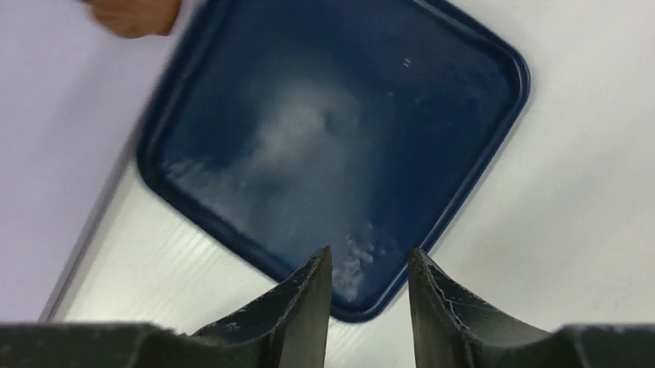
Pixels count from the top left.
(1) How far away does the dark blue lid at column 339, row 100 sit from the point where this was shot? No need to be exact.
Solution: 23 centimeters.
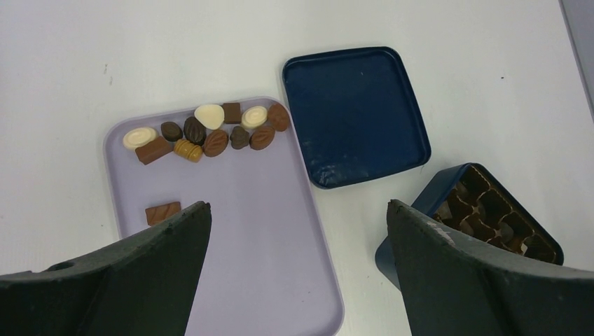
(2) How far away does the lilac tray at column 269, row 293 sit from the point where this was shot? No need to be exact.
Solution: 35 centimeters.
